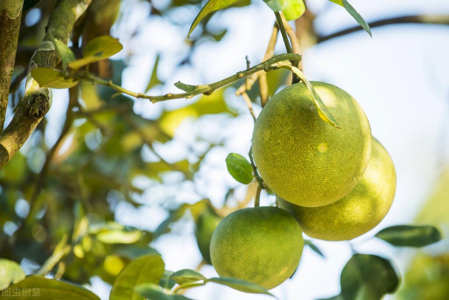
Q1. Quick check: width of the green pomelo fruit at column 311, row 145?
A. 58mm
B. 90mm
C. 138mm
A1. C

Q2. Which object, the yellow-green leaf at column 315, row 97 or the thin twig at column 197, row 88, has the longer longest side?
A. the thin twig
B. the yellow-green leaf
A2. A

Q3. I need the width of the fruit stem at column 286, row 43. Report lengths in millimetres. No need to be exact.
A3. 7mm.

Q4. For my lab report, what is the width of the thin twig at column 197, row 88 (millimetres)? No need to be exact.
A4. 6mm.

